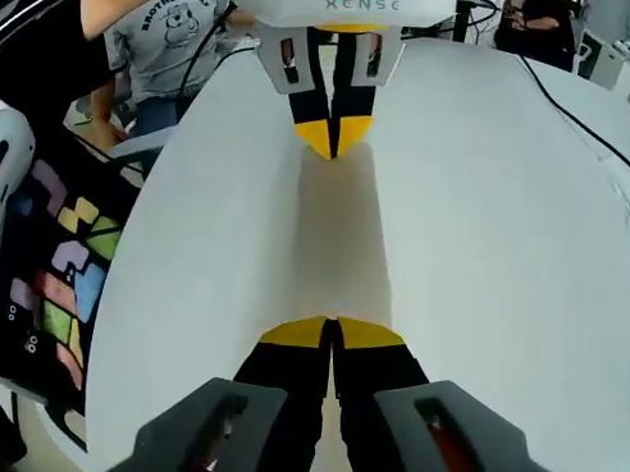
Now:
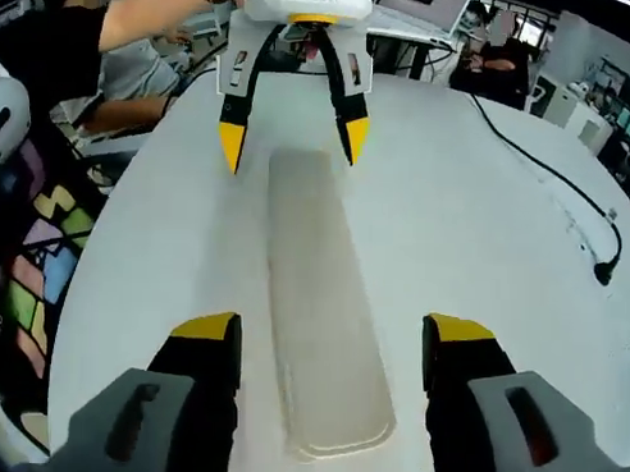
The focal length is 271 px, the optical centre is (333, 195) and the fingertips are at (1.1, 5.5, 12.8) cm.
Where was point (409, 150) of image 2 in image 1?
[456, 128]
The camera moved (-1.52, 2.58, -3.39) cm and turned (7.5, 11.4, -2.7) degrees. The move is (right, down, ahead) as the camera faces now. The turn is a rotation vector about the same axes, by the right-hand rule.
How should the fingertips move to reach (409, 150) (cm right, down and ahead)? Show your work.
Match in image 1: (456, 128)
Lens distortion: too large to triangulate
Depth by eye ≈ 33.9 cm
Right of the camera ≈ 9.9 cm
Down from the camera ≈ -5.9 cm
Offset = (right, down, depth) - fingertips = (9.9, -5.9, 33.9) - (1.1, 5.5, 12.8) = (8.8, -11.4, 21.1) cm
Is that point where the fingertips would close? no
